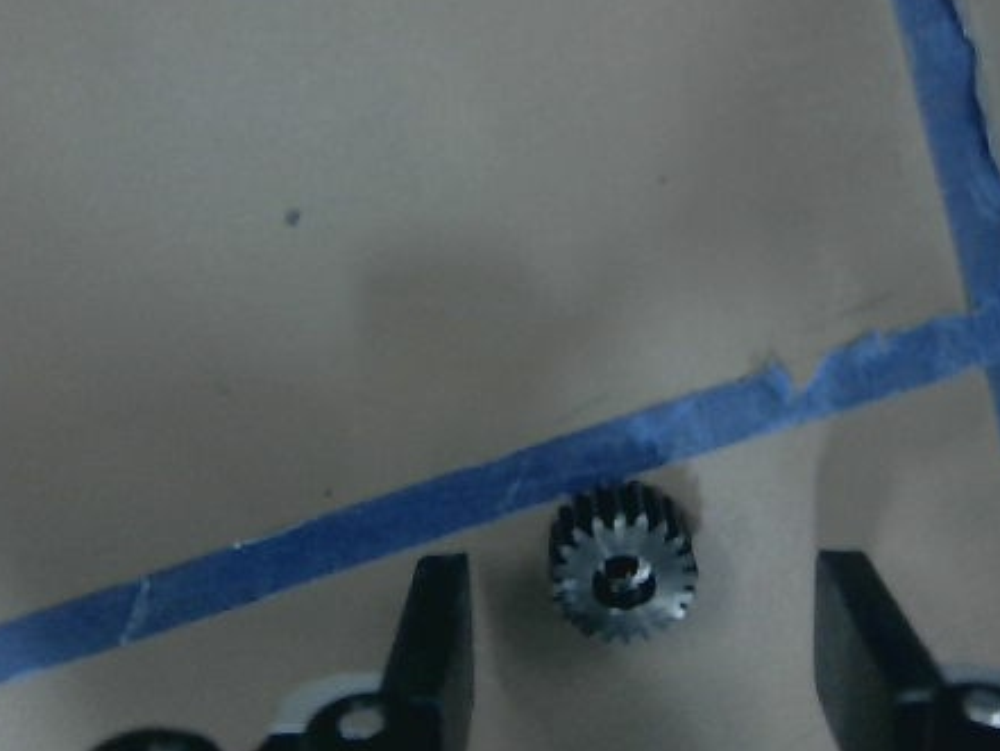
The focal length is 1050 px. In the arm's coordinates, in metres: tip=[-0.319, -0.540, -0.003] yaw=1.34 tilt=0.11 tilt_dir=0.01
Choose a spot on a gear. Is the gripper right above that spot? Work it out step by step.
Gear: pixel (622, 552)
Going straight down, the gripper lands at: (641, 610)
Gap right in the picture: about -0.003 m
Gap up in the picture: about 0.012 m
Picture right, in the arm's axes = (cos(yaw), sin(yaw)) = (cos(1.34), sin(1.34)) = (0.229, 0.973)
Picture up, in the arm's axes = (-sin(yaw), cos(yaw)) = (-0.973, 0.229)
Move = gap right * picture right + gap up * picture up = -0.003 * (0.229, 0.973) + 0.012 * (-0.973, 0.229) = (-0.012, 0.000) m
Target = tip + move = (-0.319, -0.540) + (-0.012, 0.000) = (-0.331, -0.540) m
Length of the move = sqrt((-0.012)^2 + 0.000^2) = 0.012 m
Lined up (within 0.02 m)? 0.012 < 0.02, so yes
